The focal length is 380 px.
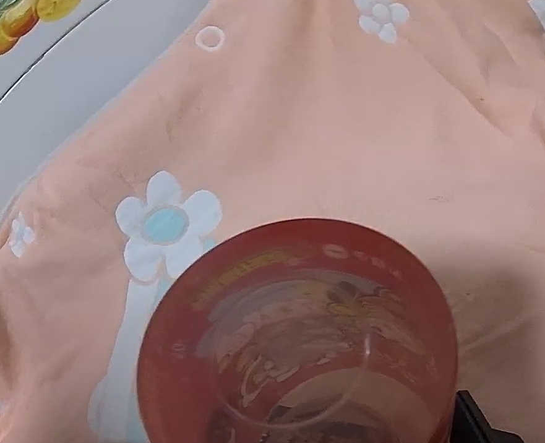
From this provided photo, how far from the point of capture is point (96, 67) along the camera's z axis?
29.6 centimetres

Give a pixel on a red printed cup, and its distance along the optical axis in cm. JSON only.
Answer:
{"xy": [300, 374], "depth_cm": 7.4}

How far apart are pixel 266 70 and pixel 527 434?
11.65 inches

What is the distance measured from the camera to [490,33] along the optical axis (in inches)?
9.64

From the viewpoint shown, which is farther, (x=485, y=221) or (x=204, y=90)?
(x=204, y=90)

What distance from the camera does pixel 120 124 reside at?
0.305 m

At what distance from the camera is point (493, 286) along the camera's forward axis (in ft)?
0.536

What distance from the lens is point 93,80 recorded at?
30.0 centimetres

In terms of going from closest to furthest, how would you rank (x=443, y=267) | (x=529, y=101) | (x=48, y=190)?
(x=443, y=267)
(x=529, y=101)
(x=48, y=190)

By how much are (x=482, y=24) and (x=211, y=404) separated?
1.048ft

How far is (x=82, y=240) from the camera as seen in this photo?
315 millimetres

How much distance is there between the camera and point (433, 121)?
0.821 ft

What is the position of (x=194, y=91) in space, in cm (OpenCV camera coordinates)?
(-6.8, -11.2, 30.8)

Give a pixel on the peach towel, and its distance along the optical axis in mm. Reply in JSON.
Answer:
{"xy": [523, 225], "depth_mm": 176}

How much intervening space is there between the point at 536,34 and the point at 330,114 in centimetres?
21.2

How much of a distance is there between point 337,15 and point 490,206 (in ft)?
0.604

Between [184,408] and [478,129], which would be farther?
[478,129]

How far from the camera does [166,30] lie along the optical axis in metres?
0.306

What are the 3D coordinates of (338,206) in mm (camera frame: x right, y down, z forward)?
(45, -11, 265)
